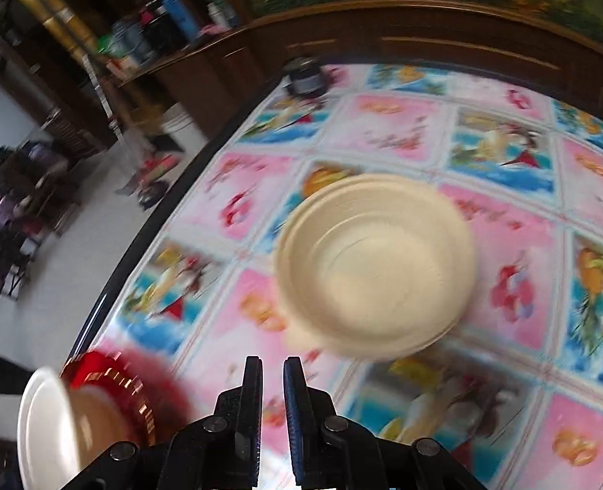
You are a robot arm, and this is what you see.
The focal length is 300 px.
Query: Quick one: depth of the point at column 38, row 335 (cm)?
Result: 162.6
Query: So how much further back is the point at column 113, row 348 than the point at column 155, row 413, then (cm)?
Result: 6.1
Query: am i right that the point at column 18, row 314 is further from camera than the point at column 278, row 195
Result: Yes
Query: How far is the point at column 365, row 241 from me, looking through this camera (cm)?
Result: 25.7
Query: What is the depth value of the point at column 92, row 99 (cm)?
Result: 273.1
